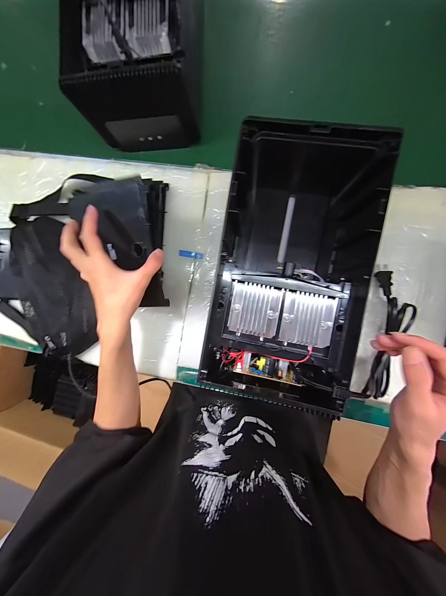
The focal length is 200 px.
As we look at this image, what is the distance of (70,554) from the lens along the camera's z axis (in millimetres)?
169

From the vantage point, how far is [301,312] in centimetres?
30.3

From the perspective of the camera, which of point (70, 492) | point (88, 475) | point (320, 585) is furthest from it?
point (88, 475)

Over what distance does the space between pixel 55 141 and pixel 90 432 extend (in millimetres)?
761

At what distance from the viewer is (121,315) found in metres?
0.264

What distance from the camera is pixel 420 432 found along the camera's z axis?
0.653 ft

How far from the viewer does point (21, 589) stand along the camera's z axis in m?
0.147

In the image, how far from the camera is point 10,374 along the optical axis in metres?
0.900

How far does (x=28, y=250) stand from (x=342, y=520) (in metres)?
0.635

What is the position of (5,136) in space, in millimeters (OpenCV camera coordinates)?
(-562, -416, 527)

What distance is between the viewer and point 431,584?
0.205 m

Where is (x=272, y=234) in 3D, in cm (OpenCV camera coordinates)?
(9.4, -12.1, 38.5)

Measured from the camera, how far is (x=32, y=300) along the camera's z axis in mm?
374

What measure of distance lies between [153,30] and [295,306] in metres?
0.480

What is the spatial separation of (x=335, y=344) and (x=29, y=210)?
62.4 cm

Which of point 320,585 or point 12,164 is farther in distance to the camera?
point 12,164

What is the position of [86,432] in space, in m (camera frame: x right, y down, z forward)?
(-0.206, 0.203, 0.308)

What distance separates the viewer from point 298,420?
39.3 cm

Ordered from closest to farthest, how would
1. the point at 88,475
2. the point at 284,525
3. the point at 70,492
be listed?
the point at 284,525 → the point at 70,492 → the point at 88,475

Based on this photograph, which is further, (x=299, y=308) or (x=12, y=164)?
(x=12, y=164)

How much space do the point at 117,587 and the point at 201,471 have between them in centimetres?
10.6

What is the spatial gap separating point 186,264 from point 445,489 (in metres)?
1.281

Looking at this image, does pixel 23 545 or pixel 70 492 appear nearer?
pixel 23 545
